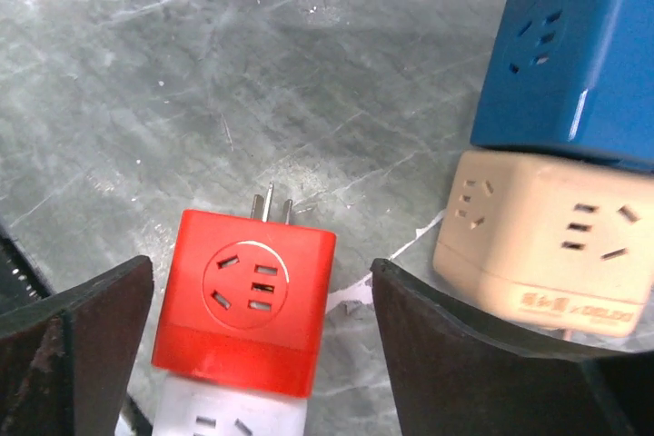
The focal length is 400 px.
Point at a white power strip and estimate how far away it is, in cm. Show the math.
Position in the image: (203, 409)
Endpoints: (158, 405), (306, 405)
Size in pixels = 306 − 158 = 148 px
Actual size ≈ 5.5 cm
Distance from the camera = focal length × actual size / size in pixels = 400 × 5.5 / 148 = 14.9 cm
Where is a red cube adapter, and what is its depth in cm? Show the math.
Position in the image: (245, 294)
Endpoints: (170, 270), (326, 301)
Size in pixels = √((326 − 170)² + (301 − 270)²) = 159 px
Actual size ≈ 5.7 cm
Distance from the camera = focal length × actual size / size in pixels = 400 × 5.7 / 159 = 14.3 cm
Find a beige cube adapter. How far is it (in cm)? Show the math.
Position in the image: (545, 247)
Endpoints: (533, 324), (564, 159)
Size in pixels = √((564 − 533)² + (324 − 159)²) = 168 px
Actual size ≈ 5.7 cm
Distance from the camera = focal length × actual size / size in pixels = 400 × 5.7 / 168 = 13.6 cm
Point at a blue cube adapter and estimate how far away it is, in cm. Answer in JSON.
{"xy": [567, 97], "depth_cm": 11.4}
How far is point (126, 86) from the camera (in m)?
0.216
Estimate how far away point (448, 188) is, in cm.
19.6
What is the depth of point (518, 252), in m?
0.132
